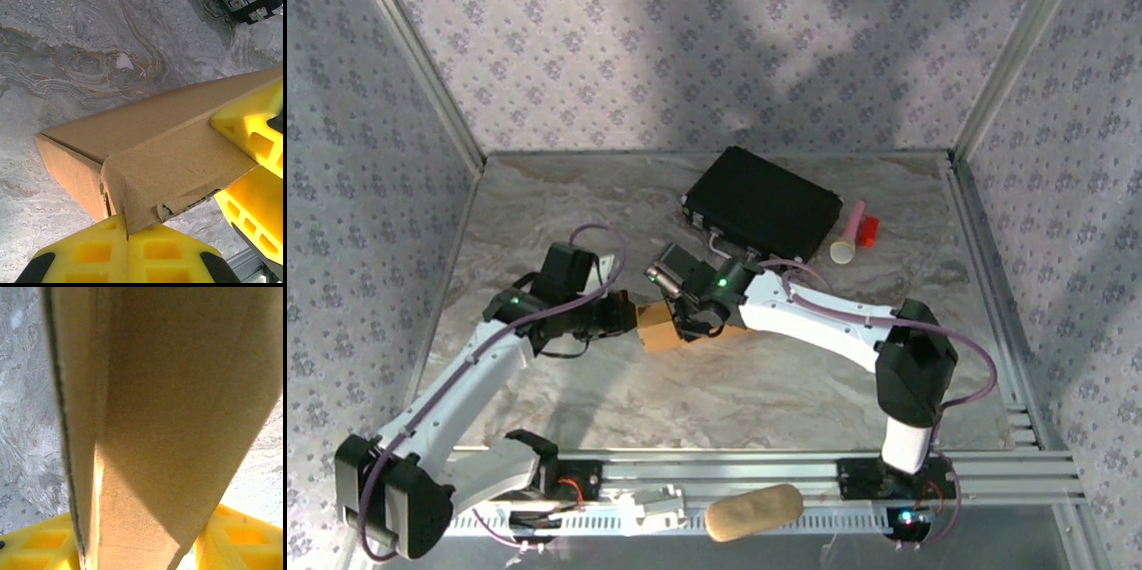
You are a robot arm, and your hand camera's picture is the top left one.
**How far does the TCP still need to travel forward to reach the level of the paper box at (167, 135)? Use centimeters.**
Estimated 3.1 centimeters.

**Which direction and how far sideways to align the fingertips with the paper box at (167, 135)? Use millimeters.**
About 19 millimeters right.

